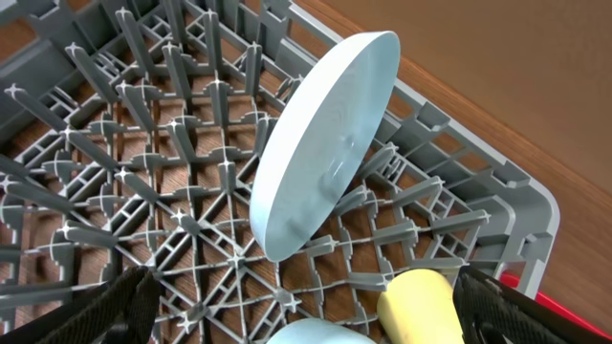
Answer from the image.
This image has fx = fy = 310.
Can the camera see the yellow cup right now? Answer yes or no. yes
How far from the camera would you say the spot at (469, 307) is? about 8.6 cm
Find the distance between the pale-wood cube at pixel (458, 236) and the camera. pale-wood cube not visible
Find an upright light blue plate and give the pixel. (325, 143)
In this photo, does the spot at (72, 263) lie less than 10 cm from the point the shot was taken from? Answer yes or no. no
